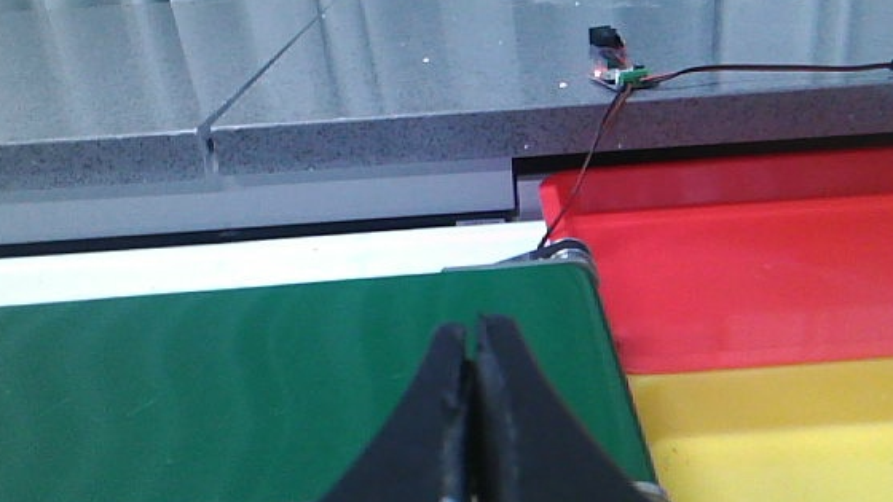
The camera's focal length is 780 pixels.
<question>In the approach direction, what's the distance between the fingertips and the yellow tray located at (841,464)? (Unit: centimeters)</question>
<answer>18.8</answer>
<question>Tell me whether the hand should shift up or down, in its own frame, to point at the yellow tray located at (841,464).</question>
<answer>down</answer>
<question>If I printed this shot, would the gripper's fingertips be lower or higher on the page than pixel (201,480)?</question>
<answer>higher</answer>
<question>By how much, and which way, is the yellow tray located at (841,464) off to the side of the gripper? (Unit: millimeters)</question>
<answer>right: 162</answer>
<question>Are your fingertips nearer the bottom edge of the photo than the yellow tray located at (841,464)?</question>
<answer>no</answer>
